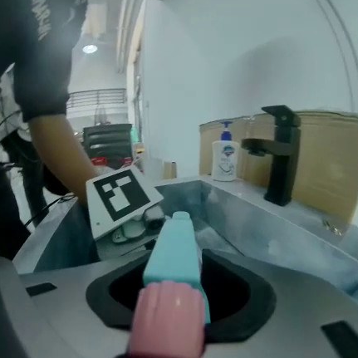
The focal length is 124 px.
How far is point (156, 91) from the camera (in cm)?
111.2
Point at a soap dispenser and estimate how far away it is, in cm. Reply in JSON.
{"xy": [223, 160], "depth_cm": 33.9}
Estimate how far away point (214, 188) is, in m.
0.330
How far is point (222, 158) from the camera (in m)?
0.338
